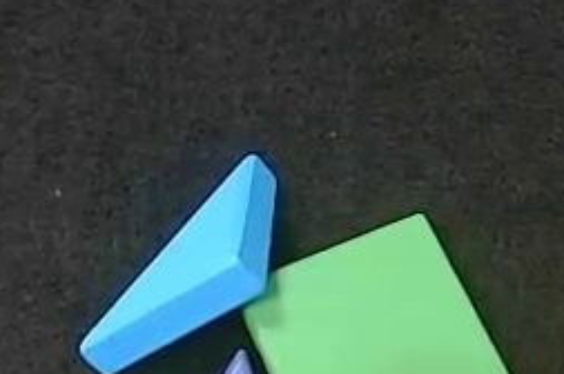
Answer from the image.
If the blue triangle at (188,283) were mistakenly moved to exactly where the green square at (380,328) is, would it shift to the left or right?
[A] left
[B] right
Answer:
[B]
Does nudging the green square at (380,328) on its right side, as the camera sees it, move it farther or closer, relative to the blue triangle at (188,283)?
[A] farther
[B] closer
Answer:
[B]
